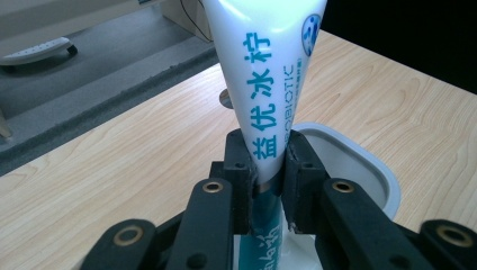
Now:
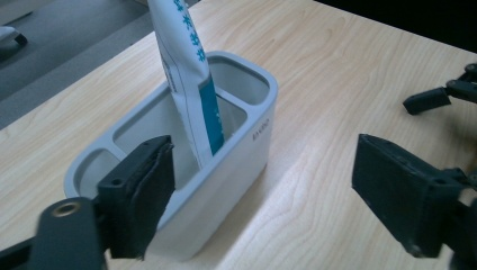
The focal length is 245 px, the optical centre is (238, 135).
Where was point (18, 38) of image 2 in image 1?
[70, 49]
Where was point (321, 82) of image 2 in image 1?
[397, 153]
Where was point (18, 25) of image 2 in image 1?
[73, 37]
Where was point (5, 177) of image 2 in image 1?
[35, 213]
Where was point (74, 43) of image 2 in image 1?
[118, 58]
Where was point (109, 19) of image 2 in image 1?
[154, 40]
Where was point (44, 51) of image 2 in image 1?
[90, 62]
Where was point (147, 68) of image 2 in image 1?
[201, 107]
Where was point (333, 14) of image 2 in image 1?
[406, 73]
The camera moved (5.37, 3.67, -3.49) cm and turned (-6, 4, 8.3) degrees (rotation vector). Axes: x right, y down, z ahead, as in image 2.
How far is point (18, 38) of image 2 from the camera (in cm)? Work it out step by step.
Same point in image 1: (70, 49)
Lens distortion: small
Corrected for the turn = (70, 49) rotated by (6, -4, -8.3) degrees = (22, 43)
Parallax in y = 43 - 38 = 5 px, too small to triangulate
Depth by eye ~ 140.0 cm
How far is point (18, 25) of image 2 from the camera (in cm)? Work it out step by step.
Same point in image 1: (73, 37)
Lens distortion: small
Corrected for the turn = (73, 37) rotated by (6, -4, -8.3) degrees = (22, 29)
Parallax in x = 22 - 18 = 4 px, too small to triangulate
Depth by eye ~ 153.3 cm
